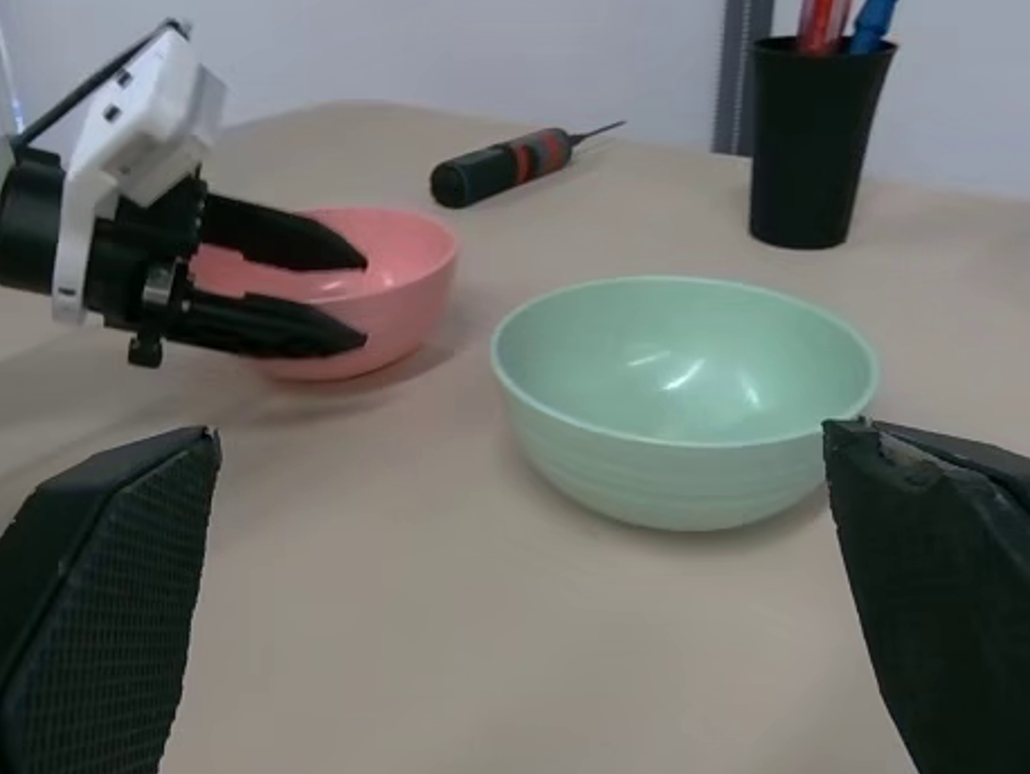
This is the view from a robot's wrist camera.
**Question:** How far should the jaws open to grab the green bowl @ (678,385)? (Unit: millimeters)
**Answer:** Around 114 millimeters across.

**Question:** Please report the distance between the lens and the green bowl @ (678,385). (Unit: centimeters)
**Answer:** Looks like 35.0 centimeters.

